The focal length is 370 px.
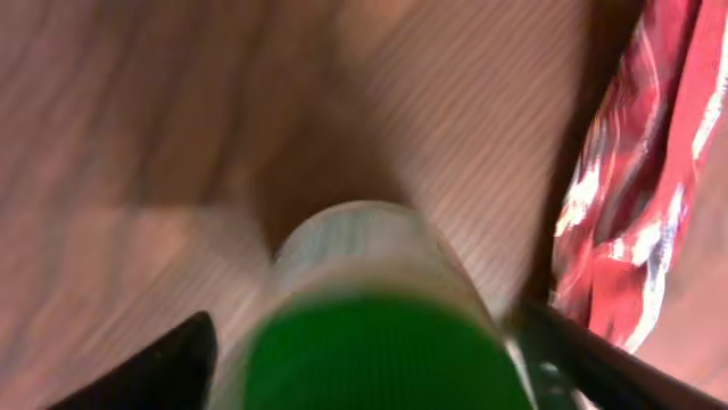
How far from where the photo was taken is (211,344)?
88 mm

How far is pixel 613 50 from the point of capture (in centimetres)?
14.7

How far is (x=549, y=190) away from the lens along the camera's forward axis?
0.154m

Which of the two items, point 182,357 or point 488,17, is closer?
point 182,357

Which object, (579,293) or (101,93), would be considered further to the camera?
(579,293)

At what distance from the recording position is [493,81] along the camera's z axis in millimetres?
142

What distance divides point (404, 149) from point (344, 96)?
0.030 metres

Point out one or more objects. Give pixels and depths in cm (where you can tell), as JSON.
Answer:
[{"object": "red packet", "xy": [637, 171], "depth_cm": 13.6}, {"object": "blurred cap", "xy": [374, 347]}]

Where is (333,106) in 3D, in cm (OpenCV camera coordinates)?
(-1.0, -3.5, 13.4)

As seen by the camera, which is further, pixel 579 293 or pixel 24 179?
pixel 579 293

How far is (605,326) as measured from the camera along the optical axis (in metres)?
0.151

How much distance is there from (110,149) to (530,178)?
0.158 metres

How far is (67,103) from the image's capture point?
0.396 ft

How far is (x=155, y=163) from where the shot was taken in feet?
0.422

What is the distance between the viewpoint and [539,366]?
82 millimetres

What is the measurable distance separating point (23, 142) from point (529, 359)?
0.543 ft

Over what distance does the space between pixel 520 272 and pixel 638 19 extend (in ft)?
0.350

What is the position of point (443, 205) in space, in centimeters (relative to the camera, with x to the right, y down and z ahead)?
(3.3, 0.1, 14.8)
